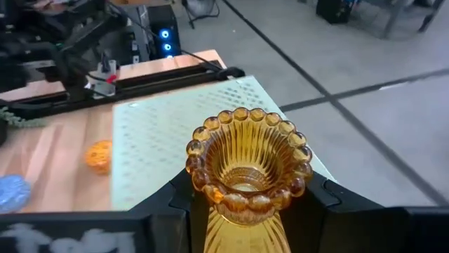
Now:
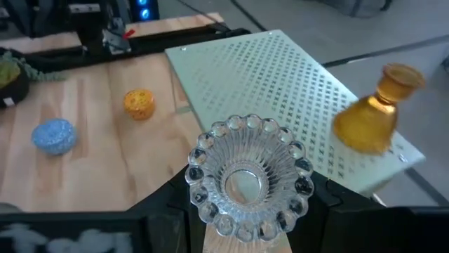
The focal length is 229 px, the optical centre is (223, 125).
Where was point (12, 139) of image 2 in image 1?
out of view
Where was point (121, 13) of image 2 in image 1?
[139, 48]
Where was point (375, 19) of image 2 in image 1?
[411, 41]
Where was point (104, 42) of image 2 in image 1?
[87, 87]
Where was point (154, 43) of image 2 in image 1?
[143, 85]
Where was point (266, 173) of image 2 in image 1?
moved
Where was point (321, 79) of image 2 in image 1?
hidden
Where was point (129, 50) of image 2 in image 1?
[112, 94]
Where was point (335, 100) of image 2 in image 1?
hidden
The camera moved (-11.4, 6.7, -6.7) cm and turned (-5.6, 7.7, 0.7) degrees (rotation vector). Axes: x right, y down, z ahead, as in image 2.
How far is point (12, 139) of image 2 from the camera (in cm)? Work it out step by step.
In image 1: out of view, so can't triangulate
Depth by eye: about 42.4 cm
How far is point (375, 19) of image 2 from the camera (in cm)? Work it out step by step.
In image 1: (411, 41)
Lens distortion: small
Without the rotation = (411, 41) rotated by (5.6, -7.7, -0.7) degrees = (369, 22)
Shift in x = 369 - 375 = -6 px, too small to triangulate
Depth by eye: about 282.6 cm
